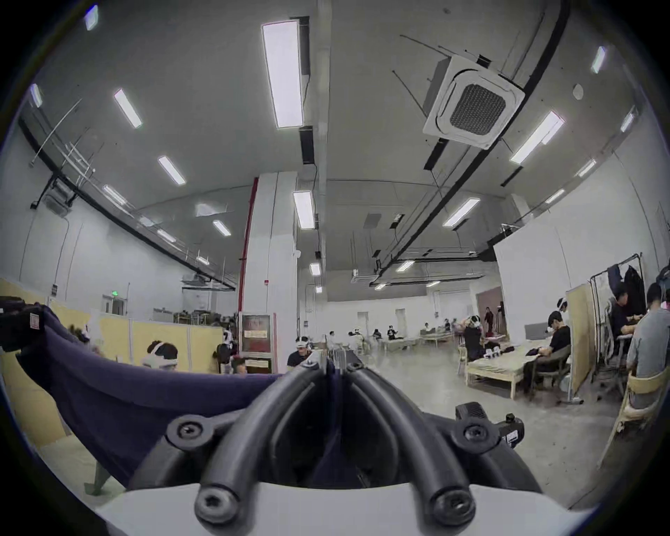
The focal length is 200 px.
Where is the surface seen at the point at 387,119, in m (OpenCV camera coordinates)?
(1.097, -3.096, 3.284)

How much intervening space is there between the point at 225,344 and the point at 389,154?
5298 mm

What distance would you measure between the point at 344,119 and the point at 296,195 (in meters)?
2.056

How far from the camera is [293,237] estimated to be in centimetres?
420.2

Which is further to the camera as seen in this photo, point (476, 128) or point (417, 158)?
point (417, 158)

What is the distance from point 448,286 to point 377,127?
8175mm

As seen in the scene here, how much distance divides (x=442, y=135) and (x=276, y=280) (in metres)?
3.707

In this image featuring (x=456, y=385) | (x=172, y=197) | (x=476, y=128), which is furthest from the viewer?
(x=172, y=197)

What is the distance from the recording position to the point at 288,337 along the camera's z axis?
3.605m

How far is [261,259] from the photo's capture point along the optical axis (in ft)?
13.216

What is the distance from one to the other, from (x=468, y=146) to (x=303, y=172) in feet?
14.587

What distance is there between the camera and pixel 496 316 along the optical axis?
725.9 centimetres

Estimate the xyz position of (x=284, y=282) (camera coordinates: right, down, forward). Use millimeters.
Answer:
(-1021, 272, 3920)

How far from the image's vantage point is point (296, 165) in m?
4.568

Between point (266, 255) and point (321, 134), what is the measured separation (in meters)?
2.625

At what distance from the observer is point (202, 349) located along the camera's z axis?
239.7cm

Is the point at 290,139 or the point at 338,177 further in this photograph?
the point at 338,177

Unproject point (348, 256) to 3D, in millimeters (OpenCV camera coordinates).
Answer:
(658, -579, 9532)

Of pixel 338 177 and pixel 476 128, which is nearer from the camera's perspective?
pixel 476 128

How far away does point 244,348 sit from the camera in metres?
3.205

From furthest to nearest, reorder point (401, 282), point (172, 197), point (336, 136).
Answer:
1. point (401, 282)
2. point (172, 197)
3. point (336, 136)

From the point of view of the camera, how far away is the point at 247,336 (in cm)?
328.7

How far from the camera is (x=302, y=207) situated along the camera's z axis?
3.309 metres
